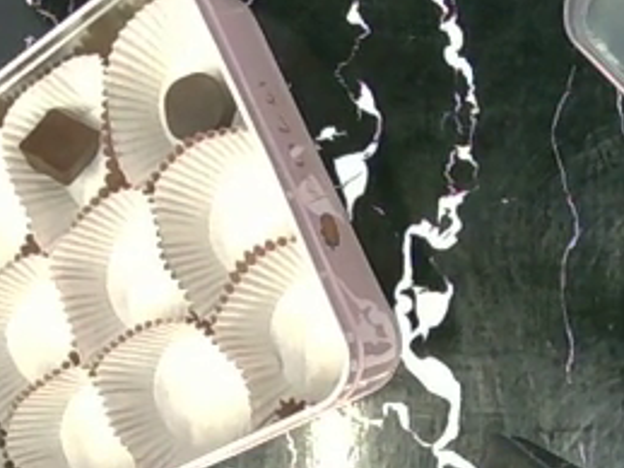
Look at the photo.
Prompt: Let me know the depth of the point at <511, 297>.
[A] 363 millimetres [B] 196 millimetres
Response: [A] 363 millimetres

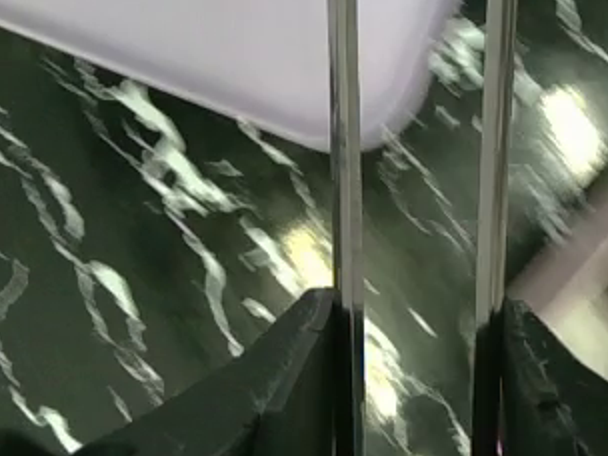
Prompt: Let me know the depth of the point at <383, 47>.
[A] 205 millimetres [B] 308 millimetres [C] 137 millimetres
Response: [B] 308 millimetres

